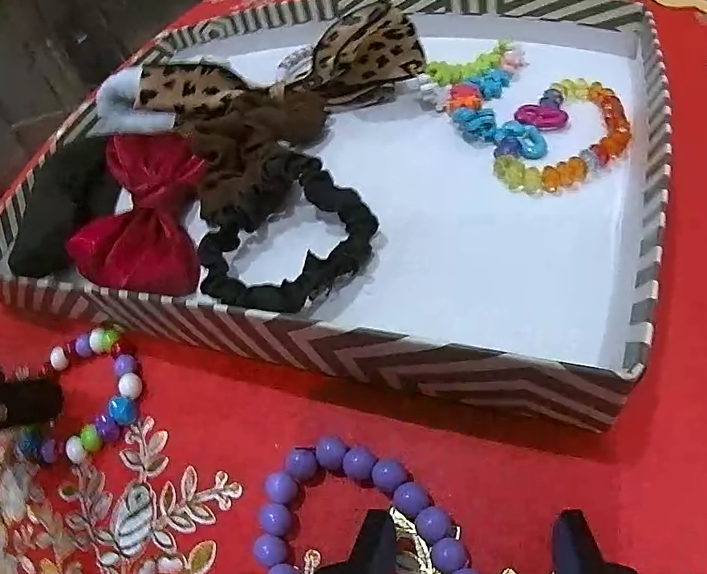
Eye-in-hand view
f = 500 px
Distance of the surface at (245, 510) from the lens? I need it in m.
about 0.135 metres
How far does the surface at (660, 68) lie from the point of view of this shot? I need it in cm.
about 15.6 centimetres
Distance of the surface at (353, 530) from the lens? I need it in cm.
about 12.3 centimetres
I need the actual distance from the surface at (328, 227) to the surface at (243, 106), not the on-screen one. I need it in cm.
about 8.5 centimetres
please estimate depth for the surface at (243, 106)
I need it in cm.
about 22.3 centimetres
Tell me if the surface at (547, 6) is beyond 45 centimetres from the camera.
no
